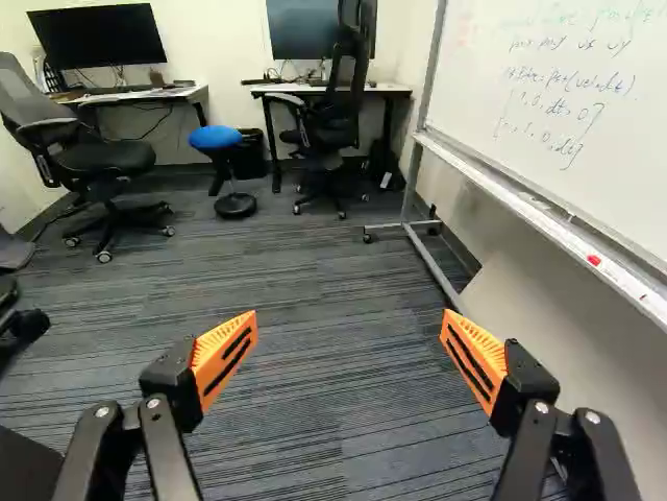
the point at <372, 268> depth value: 146 centimeters
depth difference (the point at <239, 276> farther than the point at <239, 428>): 57 centimeters
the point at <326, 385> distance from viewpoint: 95 centimeters
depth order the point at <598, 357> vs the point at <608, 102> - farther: the point at <598, 357>
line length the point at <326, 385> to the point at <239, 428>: 33 centimeters
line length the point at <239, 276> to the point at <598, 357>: 151 centimeters
